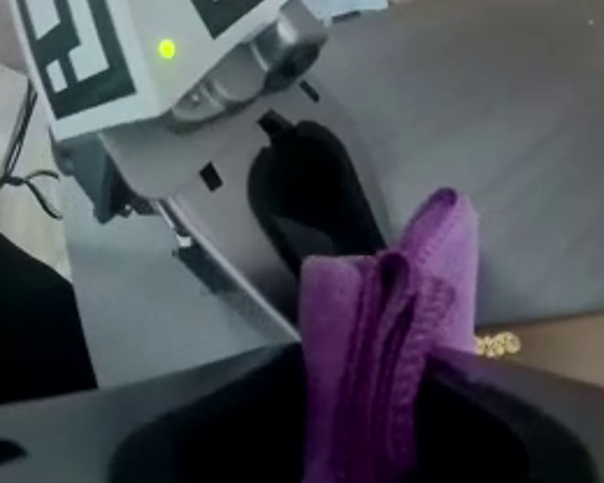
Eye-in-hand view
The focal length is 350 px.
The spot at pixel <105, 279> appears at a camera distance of 23.8 centimetres.
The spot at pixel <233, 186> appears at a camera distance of 12.4 centimetres.
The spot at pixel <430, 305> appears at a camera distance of 9.1 centimetres.
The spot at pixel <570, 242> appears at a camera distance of 19.8 centimetres.
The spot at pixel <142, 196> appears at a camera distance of 9.9 centimetres.
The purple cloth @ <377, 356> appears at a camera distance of 9.0 centimetres.
